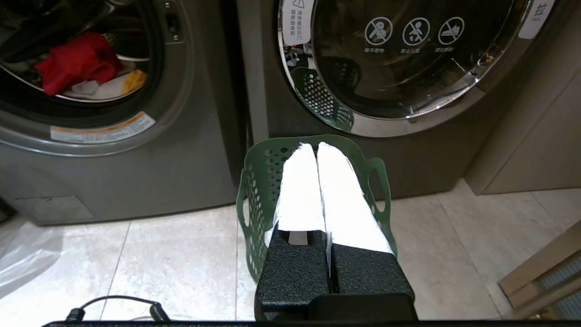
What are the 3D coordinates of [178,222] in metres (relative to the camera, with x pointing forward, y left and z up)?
(0.911, 0.357, -0.183)

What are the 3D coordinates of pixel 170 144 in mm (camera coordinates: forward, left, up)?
(726, 303, 47)

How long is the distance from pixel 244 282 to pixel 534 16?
874mm

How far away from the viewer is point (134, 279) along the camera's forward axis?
0.788m

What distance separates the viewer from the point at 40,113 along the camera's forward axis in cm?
67.2

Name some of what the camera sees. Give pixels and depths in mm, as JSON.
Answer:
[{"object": "basket", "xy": [258, 190], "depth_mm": 774}, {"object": "beige panel", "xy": [535, 114], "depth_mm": 755}]

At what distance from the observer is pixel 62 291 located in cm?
76.4

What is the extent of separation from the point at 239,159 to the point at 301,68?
33.9 cm

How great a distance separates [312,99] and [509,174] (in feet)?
2.330

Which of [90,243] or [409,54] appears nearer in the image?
[409,54]

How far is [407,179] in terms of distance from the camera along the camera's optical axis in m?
0.900

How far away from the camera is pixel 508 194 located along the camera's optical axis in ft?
3.299

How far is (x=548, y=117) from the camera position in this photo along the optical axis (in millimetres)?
757

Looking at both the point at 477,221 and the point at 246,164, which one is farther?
the point at 477,221

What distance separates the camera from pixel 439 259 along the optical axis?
2.798 ft

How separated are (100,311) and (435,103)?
96.5 cm

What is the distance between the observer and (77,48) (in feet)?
2.304
